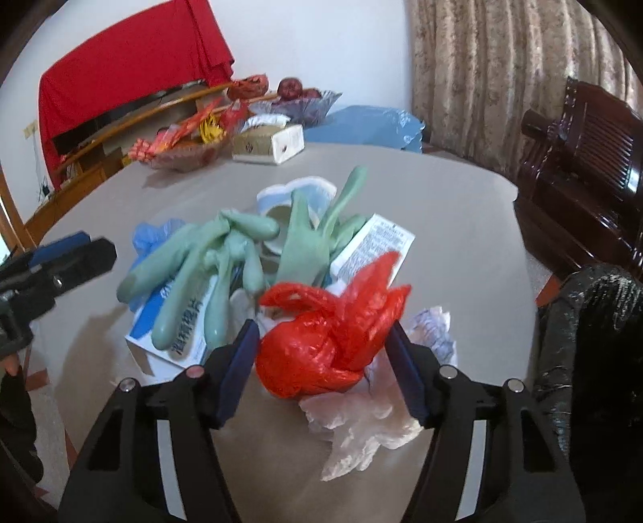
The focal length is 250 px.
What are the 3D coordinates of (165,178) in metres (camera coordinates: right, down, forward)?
(-0.360, -0.195, 0.457)

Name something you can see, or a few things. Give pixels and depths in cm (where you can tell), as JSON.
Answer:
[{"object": "black bin", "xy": [595, 342]}, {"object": "red bag", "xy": [326, 342], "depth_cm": 10.8}]

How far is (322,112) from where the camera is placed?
56.2 centimetres

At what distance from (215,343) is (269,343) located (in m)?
0.032

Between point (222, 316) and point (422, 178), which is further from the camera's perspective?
point (422, 178)

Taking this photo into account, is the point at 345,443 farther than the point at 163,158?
No

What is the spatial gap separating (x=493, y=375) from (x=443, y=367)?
0.091m

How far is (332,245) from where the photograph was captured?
0.180 meters

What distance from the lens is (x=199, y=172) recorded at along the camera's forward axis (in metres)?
0.432

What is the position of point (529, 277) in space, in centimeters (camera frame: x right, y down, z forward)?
(19.6, 1.3, 17.3)

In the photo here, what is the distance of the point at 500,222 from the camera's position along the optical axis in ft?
0.769

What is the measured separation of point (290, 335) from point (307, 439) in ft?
0.211

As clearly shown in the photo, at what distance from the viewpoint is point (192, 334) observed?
0.418ft

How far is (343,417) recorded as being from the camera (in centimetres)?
9.8

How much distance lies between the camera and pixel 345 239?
196 millimetres

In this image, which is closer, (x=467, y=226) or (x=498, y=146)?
(x=467, y=226)

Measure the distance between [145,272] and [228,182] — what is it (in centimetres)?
28.4

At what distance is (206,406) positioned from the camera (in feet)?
0.198
